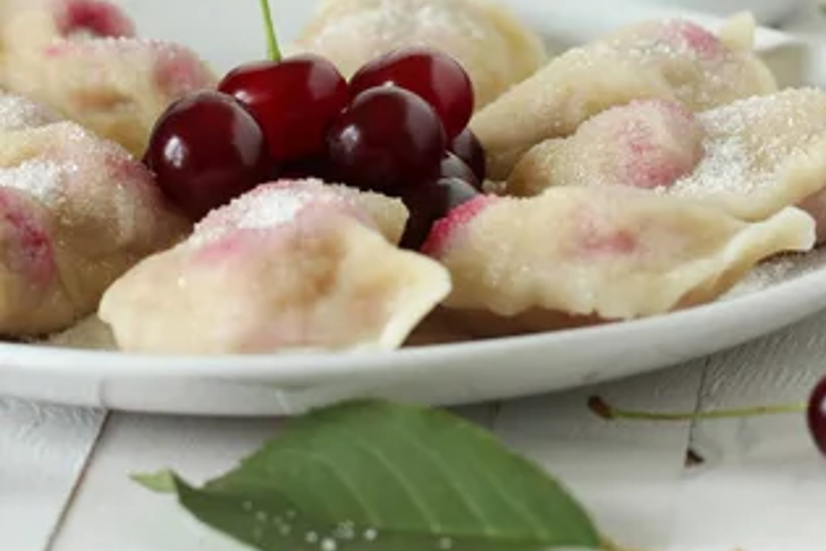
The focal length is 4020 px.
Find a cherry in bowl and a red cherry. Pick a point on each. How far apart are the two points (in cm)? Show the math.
Cherry in bowl: at (208, 153), depth ≈ 74.0 cm
Red cherry: at (289, 101), depth ≈ 75.7 cm
Gap in the image plane ≈ 1.6 cm
Depth gap = 75.7 - 74.0 = 1.7 cm
Distance = √(gap in the image plane² + depth gap²) = √(1.6² + 1.7²) = 2.3 cm
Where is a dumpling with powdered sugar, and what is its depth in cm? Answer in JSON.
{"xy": [730, 153], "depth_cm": 77.1}
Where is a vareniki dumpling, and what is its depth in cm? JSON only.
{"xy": [596, 255], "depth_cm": 72.0}
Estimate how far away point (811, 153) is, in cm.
75.8
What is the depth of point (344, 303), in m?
0.709
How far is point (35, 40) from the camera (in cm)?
83.2
